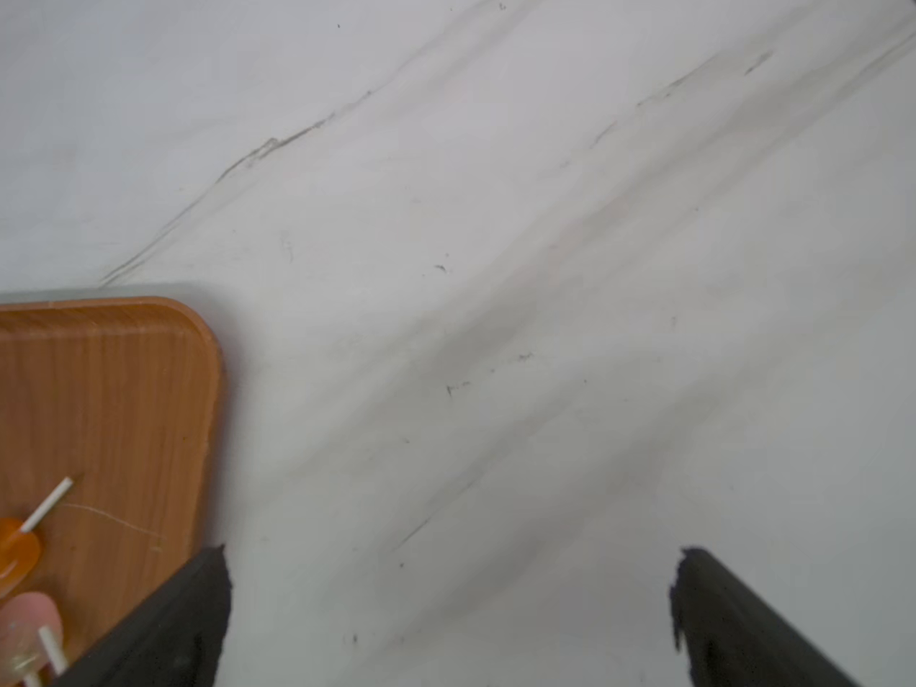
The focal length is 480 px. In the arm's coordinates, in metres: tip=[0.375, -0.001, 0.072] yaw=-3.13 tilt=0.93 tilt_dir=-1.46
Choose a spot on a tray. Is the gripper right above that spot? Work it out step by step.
Tray: at (75, 375)
Where the gripper would land: (478, 577)
Gap right in the picture ≈ -0.156 m
Gap up in the picture ≈ 0.063 m
Picture right, in the arm's axes = (cos(yaw), sin(yaw)) = (cos(-3.13), sin(-3.13)) = (-1.000, -0.012)
Picture up, in the arm's axes = (-sin(yaw), cos(yaw)) = (0.012, -1.000)
Move = gap right · picture right + gap up · picture up = -0.156 · (-1.000, -0.012) + 0.063 · (0.012, -1.000) = (0.157, -0.061) m
New position = tip + move = (0.375, -0.001) + (0.157, -0.061) = (0.532, -0.062) m
Length of the move = √(0.157² + (-0.061)²) = 0.168 m
Lined up (within 0.02 m)? 0.168 ≥ 0.02, so no
